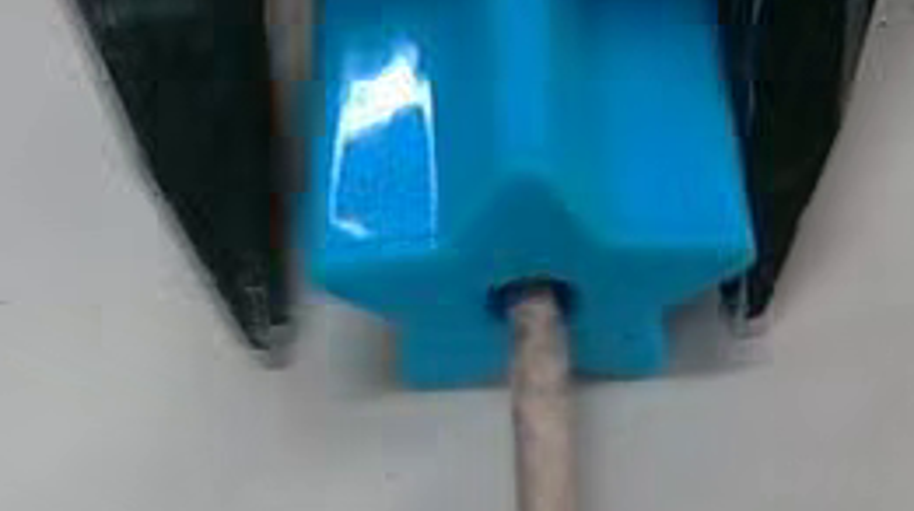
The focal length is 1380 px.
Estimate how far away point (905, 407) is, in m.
0.117
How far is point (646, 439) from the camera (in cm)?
11.6
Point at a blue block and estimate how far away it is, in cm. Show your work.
Location: (523, 103)
Endpoints: (318, 131), (731, 113)
Size in the image = √((731 − 318)² + (131 − 113)²) = 413 px
Physical size ≈ 3.1 cm
Depth = focal length × physical size ÷ size in the image = 1380 × 3.1 ÷ 413 = 10.4 cm
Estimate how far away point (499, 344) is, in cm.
11.2
